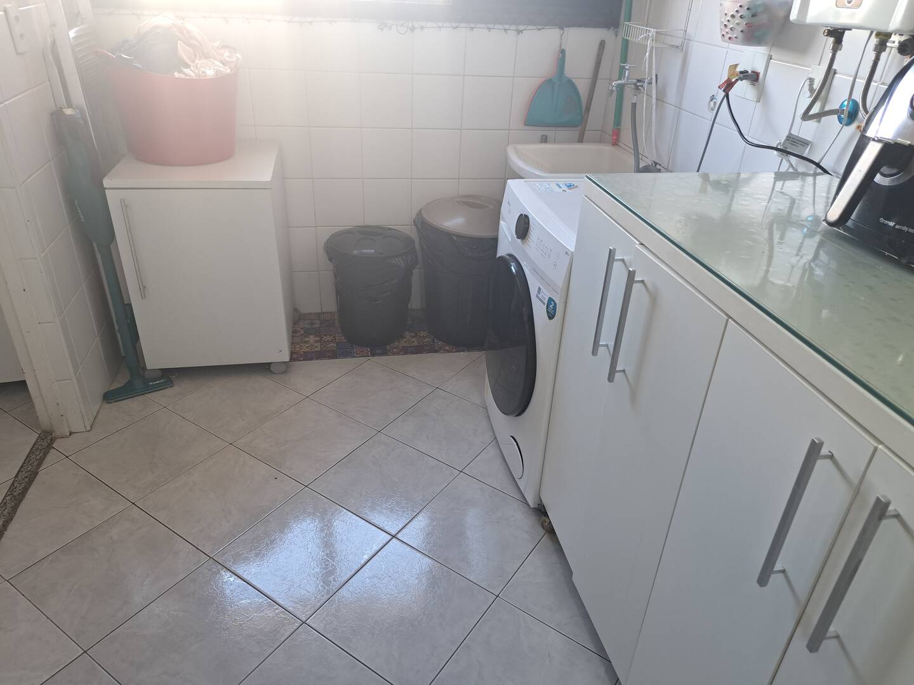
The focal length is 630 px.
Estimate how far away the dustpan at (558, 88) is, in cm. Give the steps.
Endpoints: (561, 48), (561, 128)
Real span ≈ 32.1 cm
Span in pixels = 128 - 48 = 80 px
Distance from the camera = focal length · real span / span in pixels = 630 · 32.1 / 80 = 252.8 cm
